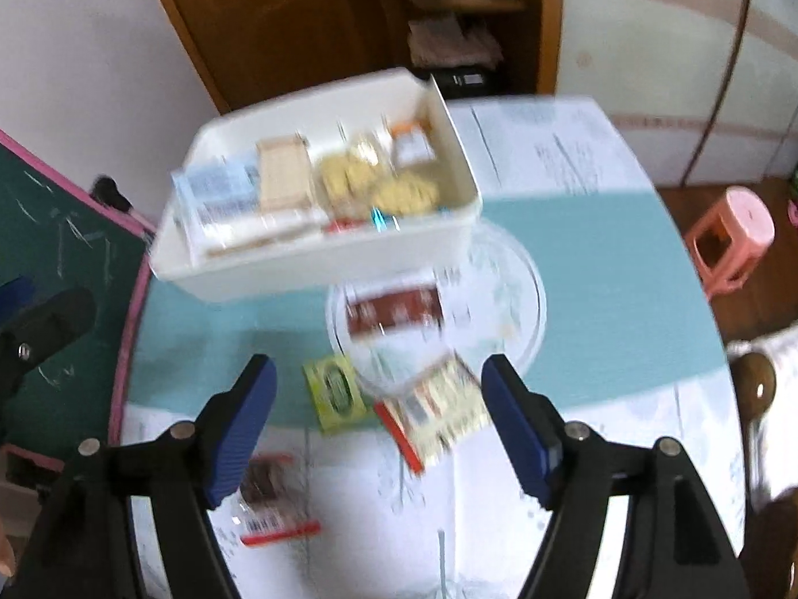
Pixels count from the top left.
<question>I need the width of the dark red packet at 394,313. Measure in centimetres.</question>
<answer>around 3.8 cm</answer>
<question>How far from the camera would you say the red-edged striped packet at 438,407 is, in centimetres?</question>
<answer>around 25.1 cm</answer>
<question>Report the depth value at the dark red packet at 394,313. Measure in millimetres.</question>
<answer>around 306 mm</answer>
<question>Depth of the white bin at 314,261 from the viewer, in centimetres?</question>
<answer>around 29.3 cm</answer>
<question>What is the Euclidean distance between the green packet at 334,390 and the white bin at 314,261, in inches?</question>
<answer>around 4.3 in</answer>
